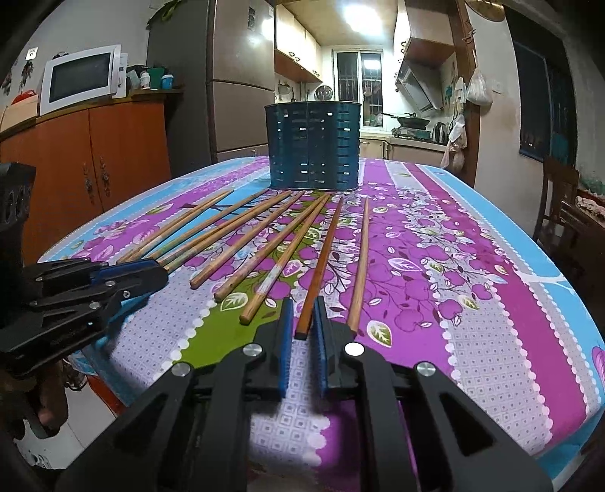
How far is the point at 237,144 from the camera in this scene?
1024mm

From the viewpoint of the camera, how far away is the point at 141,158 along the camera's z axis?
77.6cm

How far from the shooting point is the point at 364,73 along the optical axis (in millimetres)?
2741

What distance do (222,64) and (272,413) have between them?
1.193m

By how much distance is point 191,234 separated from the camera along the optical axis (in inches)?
9.02

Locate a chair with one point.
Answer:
(556,205)

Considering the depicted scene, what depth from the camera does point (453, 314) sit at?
0.120 meters

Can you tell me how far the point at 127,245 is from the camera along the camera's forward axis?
0.219m

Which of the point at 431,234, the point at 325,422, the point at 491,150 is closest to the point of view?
the point at 325,422

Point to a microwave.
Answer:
(81, 77)

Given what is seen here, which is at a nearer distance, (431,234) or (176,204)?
(431,234)

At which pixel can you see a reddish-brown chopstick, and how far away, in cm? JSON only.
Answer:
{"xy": [321, 265], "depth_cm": 17.2}

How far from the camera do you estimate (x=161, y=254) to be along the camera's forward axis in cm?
19.7

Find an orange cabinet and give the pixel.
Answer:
(95, 159)

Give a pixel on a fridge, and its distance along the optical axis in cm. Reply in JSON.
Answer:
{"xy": [227, 87], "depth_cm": 84.0}

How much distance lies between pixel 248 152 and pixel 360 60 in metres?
3.099

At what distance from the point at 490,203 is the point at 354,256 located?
34.9 centimetres

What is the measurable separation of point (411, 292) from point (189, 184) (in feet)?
1.666

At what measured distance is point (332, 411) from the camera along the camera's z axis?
0.079 metres

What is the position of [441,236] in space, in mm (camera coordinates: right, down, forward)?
(144, -15, 212)

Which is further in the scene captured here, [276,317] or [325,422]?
[276,317]

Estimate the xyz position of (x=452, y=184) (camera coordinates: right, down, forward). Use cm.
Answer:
(33.4, -14.7, 43.0)
